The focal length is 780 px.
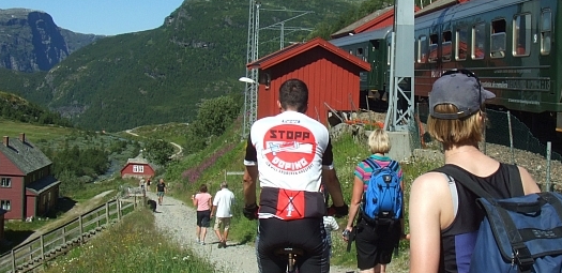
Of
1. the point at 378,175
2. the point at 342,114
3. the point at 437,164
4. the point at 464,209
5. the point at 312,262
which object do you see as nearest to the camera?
the point at 464,209

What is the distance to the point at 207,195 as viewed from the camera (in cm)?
1724

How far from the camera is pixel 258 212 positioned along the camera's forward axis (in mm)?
4974

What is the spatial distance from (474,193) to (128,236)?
13.5 metres

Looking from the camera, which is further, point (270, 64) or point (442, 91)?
point (270, 64)

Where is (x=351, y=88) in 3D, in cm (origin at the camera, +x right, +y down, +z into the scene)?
(281, -192, 3093)

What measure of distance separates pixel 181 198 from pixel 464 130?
36.6 metres

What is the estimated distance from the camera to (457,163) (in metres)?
3.07

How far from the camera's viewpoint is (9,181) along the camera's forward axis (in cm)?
7650

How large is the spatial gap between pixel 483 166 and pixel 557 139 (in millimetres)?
14058

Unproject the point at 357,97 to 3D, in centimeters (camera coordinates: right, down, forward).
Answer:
(307, -155, 3132)

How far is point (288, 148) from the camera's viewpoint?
16.0 feet

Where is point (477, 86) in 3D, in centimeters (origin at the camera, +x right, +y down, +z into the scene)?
(80, -20, 312)

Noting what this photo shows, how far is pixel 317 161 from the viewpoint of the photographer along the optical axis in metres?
4.87

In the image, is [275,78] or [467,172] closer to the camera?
[467,172]

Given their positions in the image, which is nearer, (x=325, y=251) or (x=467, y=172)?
(x=467, y=172)

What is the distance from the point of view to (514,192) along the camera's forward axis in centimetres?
298

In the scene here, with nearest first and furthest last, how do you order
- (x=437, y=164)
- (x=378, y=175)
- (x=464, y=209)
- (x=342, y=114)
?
(x=464, y=209)
(x=378, y=175)
(x=437, y=164)
(x=342, y=114)

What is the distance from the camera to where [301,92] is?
16.6ft

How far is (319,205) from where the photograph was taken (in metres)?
4.81

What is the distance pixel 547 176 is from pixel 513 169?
25.6 feet

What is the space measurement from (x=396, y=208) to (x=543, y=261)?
393cm

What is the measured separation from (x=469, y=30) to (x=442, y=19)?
295cm
